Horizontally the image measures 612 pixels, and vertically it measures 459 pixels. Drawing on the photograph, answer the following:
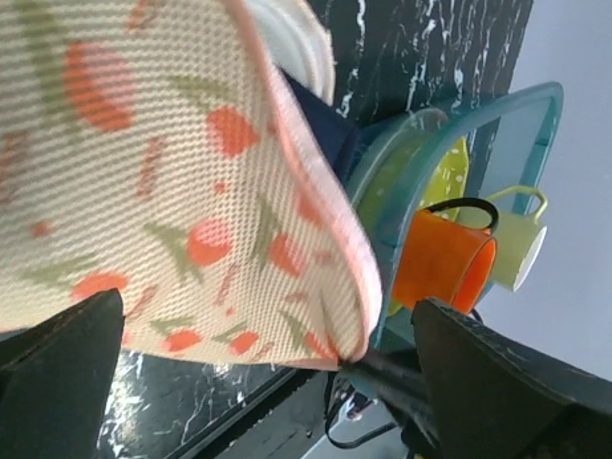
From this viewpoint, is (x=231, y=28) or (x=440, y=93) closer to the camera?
(x=231, y=28)

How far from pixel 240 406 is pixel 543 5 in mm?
594

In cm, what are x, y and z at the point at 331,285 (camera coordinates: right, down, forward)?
(1.0, 2.4, 21.7)

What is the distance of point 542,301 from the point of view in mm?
807

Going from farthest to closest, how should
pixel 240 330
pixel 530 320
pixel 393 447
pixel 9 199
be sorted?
pixel 393 447, pixel 530 320, pixel 240 330, pixel 9 199

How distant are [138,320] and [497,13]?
51.8 centimetres

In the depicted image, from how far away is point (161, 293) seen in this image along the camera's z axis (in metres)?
0.205

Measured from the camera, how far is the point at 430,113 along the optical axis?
0.463 metres

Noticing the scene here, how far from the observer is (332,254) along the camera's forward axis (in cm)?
20.7

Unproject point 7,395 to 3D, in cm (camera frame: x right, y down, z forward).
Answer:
(-4.8, 2.7, 7.9)

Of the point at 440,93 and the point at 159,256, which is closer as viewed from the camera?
the point at 159,256

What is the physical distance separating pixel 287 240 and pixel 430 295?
0.789 feet

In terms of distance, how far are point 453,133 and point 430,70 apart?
0.158m

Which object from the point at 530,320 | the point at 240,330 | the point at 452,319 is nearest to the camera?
the point at 452,319

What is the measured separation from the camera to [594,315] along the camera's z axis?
2.510ft

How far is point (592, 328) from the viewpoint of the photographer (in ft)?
2.529

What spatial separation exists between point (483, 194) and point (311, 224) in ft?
1.776

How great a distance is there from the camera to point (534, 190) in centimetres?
60.9

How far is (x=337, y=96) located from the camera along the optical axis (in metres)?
0.376

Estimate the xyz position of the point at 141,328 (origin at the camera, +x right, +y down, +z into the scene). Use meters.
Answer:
(-0.069, 0.041, 0.211)

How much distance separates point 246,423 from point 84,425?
362 mm

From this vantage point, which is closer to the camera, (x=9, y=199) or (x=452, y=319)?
(x=452, y=319)

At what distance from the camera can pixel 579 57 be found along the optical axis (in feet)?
2.185
